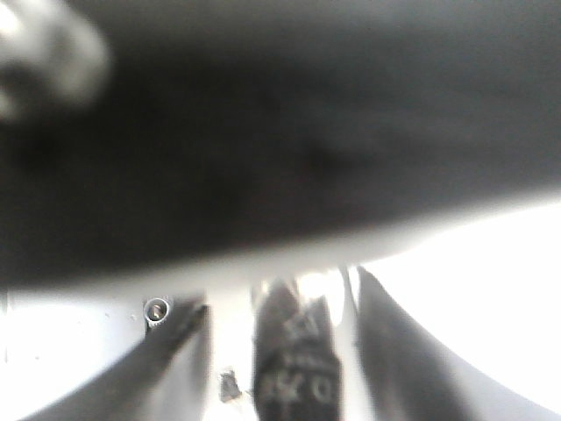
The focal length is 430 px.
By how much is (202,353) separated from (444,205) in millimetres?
97

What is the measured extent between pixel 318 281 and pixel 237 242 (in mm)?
34

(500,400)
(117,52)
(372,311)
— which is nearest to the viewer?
(500,400)

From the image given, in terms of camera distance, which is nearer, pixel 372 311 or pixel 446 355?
pixel 446 355

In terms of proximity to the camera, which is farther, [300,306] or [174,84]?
[174,84]

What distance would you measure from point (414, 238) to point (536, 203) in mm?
47

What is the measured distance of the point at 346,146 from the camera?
14.3 cm

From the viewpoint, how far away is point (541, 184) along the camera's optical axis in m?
0.154

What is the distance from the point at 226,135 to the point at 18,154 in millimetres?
64

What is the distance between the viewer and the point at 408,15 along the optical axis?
142mm

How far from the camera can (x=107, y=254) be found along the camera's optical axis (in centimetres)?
14.0

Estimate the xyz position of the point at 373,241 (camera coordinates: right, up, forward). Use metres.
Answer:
(0.033, -0.014, 0.146)

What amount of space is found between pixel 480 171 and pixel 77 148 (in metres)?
0.134

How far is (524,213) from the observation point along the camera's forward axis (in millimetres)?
152

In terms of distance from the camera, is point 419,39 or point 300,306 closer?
point 300,306

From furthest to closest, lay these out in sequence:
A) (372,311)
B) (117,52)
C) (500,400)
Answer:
1. (117,52)
2. (372,311)
3. (500,400)

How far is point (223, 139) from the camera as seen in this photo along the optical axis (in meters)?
0.140

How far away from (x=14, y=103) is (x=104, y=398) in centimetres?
10.6

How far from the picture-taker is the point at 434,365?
75 mm

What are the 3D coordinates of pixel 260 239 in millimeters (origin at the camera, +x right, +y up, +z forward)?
(-6, -13, 142)

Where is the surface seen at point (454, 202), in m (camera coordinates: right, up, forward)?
(0.061, -0.001, 0.149)

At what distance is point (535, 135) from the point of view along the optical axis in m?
0.153

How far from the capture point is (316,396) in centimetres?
9.0
